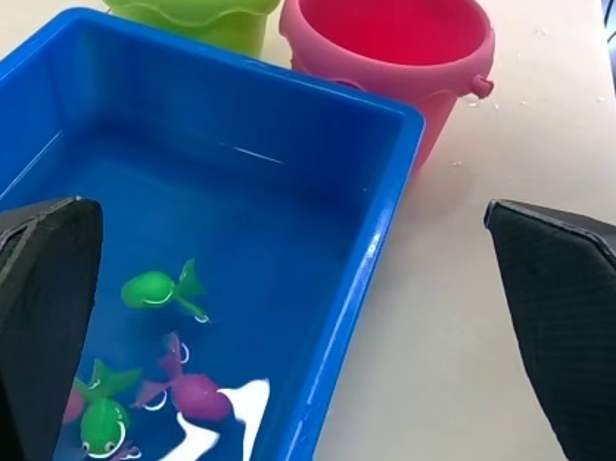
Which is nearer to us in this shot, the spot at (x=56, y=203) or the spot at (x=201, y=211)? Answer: spot at (x=56, y=203)
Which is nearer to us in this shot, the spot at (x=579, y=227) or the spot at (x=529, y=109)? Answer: spot at (x=579, y=227)
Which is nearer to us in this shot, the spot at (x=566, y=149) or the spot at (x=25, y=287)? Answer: spot at (x=25, y=287)
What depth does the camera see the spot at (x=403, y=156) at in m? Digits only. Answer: 0.266
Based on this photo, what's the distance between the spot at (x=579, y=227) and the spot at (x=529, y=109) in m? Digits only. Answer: 0.401
